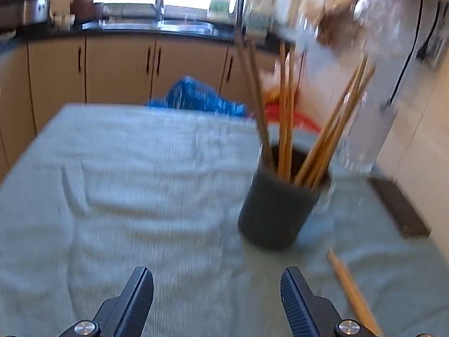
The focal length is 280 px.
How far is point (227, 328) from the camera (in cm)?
23.3
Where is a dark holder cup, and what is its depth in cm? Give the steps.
Position in the image: (276, 208)
Endpoints: (248, 193), (308, 214)
Size in the image = √((308 − 248)² + (214 − 193)²) = 64 px
Real size ≈ 6.9 cm
Depth = focal length × real size ÷ size in the image = 280 × 6.9 ÷ 64 = 30.2 cm
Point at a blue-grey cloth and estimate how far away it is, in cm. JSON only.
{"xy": [112, 190], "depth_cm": 34.3}
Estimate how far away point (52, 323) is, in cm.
19.6
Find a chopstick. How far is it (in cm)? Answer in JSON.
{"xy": [356, 300], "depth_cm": 27.2}
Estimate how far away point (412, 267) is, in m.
0.33
